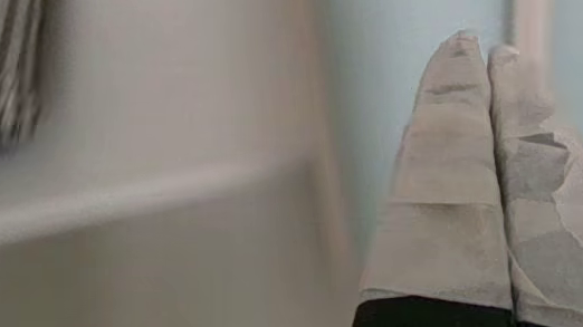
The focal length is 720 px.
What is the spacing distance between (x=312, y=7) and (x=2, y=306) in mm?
882

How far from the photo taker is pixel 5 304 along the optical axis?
4.001ft

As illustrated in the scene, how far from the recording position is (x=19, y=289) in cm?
123.7

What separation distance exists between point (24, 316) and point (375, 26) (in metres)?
0.857

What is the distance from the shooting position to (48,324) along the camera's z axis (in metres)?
1.177

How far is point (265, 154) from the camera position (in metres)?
0.709

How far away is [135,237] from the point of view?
4.172ft

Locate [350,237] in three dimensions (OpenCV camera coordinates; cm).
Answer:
(6.0, 7.0, 70.4)

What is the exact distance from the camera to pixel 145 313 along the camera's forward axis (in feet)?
3.811

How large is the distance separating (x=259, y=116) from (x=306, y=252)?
18.62 inches

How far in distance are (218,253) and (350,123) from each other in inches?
25.42

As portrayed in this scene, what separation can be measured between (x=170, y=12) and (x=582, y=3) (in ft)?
1.822

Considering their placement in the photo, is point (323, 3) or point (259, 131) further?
point (259, 131)

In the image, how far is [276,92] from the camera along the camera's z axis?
30.56 inches

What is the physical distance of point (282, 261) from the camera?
1.183m

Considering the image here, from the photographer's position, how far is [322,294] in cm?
112.0

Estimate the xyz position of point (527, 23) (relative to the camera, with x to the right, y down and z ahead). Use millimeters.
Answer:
(186, -109, 541)

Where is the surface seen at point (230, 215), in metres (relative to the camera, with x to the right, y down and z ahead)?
(-0.095, 0.086, 1.268)

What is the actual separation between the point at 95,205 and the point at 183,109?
5.47 inches
